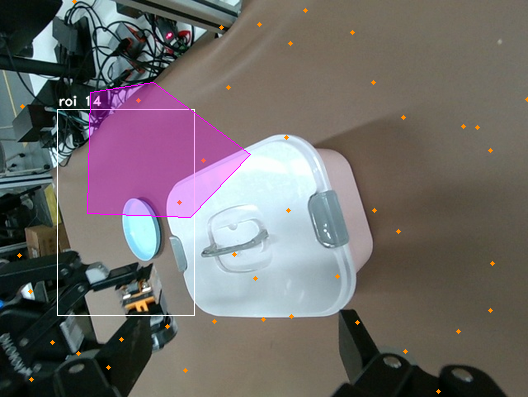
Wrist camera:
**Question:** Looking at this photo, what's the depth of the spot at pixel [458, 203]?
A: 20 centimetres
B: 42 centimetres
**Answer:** B

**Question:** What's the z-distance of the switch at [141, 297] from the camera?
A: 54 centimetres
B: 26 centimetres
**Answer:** B

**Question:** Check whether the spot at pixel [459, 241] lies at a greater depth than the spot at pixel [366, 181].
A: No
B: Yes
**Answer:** A

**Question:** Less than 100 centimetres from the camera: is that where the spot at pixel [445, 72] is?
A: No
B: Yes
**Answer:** B

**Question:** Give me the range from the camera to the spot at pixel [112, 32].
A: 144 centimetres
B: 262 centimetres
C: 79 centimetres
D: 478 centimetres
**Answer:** C

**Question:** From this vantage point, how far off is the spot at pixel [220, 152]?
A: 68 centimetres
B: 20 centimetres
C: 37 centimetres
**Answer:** A

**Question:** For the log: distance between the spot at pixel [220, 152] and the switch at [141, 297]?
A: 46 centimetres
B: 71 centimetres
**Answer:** A

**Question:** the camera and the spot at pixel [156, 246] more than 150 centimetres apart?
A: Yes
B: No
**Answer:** B

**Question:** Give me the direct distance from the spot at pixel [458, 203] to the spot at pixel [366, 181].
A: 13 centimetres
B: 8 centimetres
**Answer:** A

